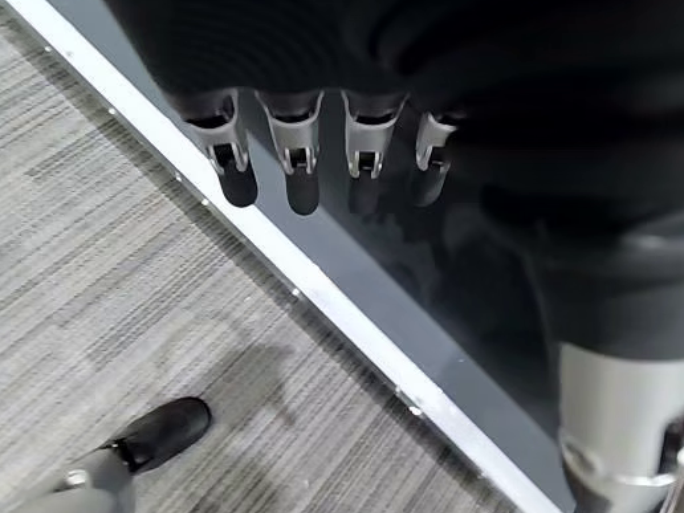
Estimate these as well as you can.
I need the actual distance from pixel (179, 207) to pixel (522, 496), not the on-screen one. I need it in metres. Roughly 0.64 metres in a straight line.
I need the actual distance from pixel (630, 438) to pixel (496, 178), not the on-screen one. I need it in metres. Roughly 0.06 metres in a straight line.
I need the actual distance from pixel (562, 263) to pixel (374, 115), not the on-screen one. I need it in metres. Roughly 0.08 metres in a straight line.
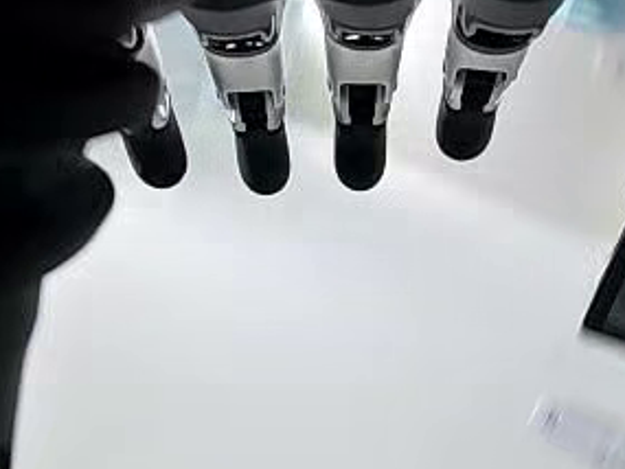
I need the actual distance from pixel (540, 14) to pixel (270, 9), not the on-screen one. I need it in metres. Roughly 0.05 metres in a straight line.
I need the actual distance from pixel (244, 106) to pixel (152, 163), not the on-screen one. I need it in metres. Roughly 0.04 metres in a straight line.
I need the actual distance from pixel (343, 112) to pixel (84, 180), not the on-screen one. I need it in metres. Roughly 0.11 metres in a straight line.
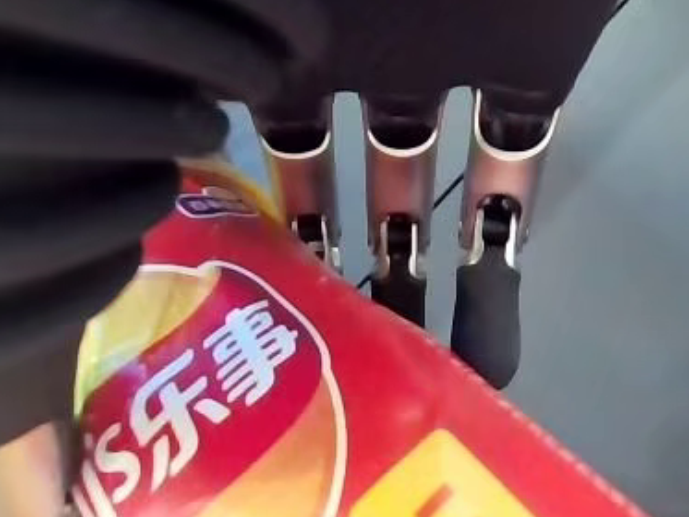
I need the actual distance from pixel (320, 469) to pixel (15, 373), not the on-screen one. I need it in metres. Roughly 0.04 metres in a straight line.
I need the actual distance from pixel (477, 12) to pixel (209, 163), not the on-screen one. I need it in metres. Roughly 0.06 metres in a straight line.
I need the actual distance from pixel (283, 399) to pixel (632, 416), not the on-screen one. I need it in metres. Roughly 0.20 metres in a straight line.
